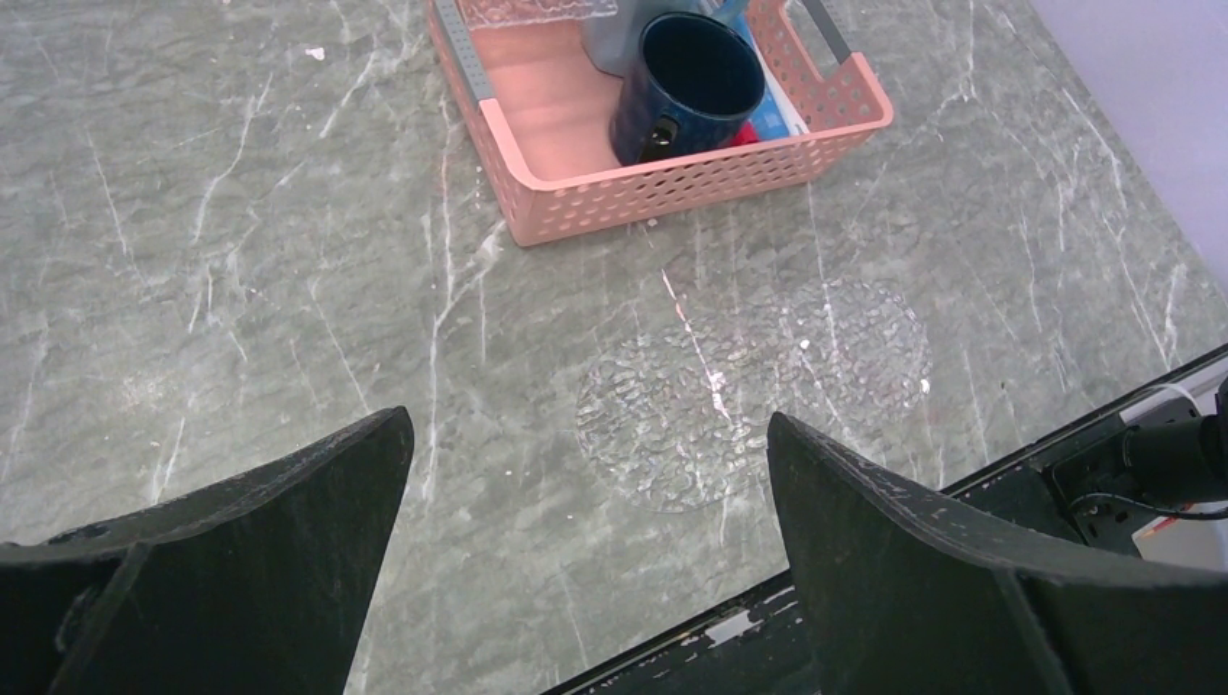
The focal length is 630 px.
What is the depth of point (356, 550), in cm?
12.0
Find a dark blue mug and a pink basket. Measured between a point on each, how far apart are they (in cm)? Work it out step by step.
Dark blue mug: at (692, 83), depth ~ 45.3 cm
Pink basket: at (535, 94), depth ~ 46.4 cm
Difference across the image ~ 11.6 cm
Depth difference = 46.4 - 45.3 = 1.1 cm
Total distance = sqrt(difference across the image**2 + depth difference**2) = sqrt(11.6**2 + 1.1**2) = 11.7 cm
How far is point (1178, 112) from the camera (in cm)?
64.5
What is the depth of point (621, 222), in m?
0.439
